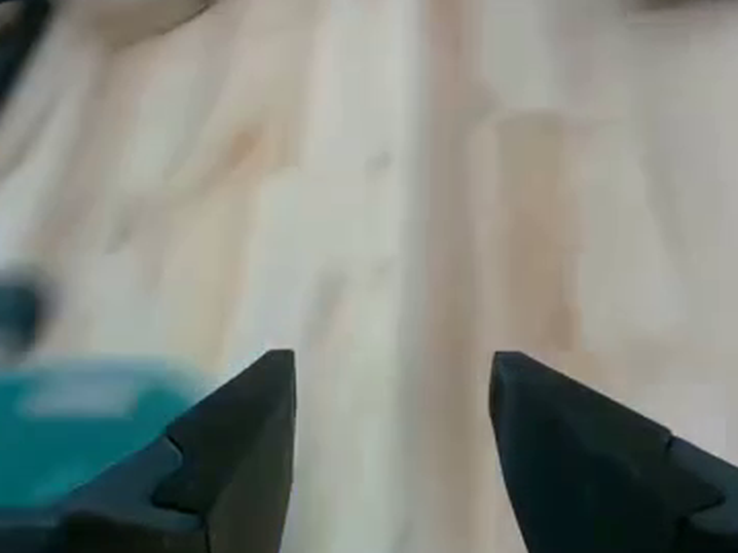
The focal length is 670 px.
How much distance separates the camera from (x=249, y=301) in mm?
350

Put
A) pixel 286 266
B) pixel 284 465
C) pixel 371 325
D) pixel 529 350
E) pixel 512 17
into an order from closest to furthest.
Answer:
pixel 284 465
pixel 529 350
pixel 371 325
pixel 286 266
pixel 512 17

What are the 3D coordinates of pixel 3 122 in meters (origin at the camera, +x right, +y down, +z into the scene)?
(-0.278, -0.117, 0.489)

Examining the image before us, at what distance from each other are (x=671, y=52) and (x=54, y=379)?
37.2cm

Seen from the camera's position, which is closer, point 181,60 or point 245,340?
point 245,340

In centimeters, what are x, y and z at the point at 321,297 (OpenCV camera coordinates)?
(-2.5, 1.1, 34.3)

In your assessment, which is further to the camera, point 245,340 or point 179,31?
point 179,31

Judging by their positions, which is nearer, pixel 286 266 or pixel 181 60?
pixel 286 266

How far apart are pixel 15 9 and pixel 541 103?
45.2 centimetres

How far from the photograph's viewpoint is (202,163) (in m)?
0.420

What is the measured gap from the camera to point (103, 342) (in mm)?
353

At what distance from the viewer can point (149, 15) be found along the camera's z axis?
1.638ft

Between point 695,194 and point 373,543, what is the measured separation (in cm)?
22.7

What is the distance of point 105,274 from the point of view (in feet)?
1.248

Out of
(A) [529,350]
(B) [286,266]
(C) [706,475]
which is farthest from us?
(B) [286,266]

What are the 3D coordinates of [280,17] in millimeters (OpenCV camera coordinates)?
(-67, -195, 495)

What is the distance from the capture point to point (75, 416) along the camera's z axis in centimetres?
26.4

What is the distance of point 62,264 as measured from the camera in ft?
1.286

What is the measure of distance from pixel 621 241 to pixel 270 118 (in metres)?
0.230

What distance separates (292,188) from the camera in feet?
1.282

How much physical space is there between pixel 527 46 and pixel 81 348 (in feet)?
1.057

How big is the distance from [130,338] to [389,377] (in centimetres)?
14.3

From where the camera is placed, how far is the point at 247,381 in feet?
0.301
